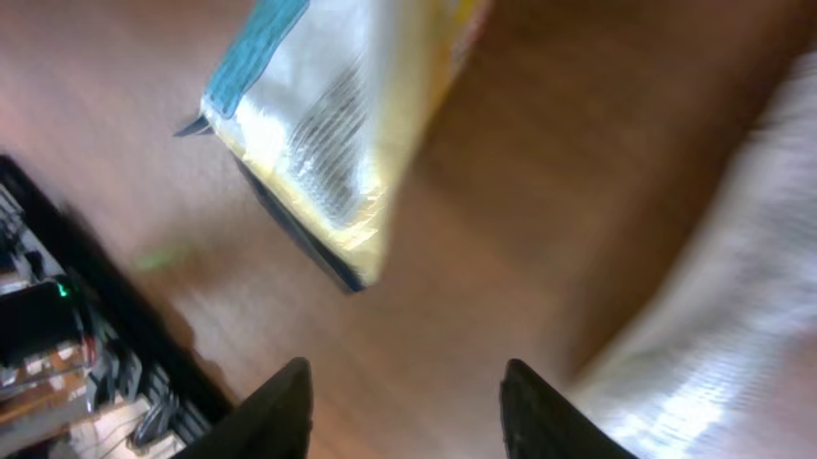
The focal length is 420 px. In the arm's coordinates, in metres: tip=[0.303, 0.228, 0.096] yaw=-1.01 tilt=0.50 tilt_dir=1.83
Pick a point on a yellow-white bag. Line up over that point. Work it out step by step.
Yellow-white bag: at (319, 128)
Where the gripper would land: (517, 245)
Error right in the picture ≈ -0.067 m
Error up in the picture ≈ 0.053 m
Picture right, in the arm's axes = (cos(yaw), sin(yaw)) = (cos(-1.01), sin(-1.01)) = (0.532, -0.847)
Picture up, in the arm's axes = (-sin(yaw), cos(yaw)) = (0.847, 0.532)
Move = error right · picture right + error up · picture up = -0.067 · (0.532, -0.847) + 0.053 · (0.847, 0.532) = (0.009, 0.085) m
Target = tip + move = (0.303, 0.228) + (0.009, 0.085) = (0.312, 0.313) m
Length of the move = √(0.009² + 0.085²) = 0.085 m
Lined up already (within 0.02 m)? 0.085 ≥ 0.02, so no
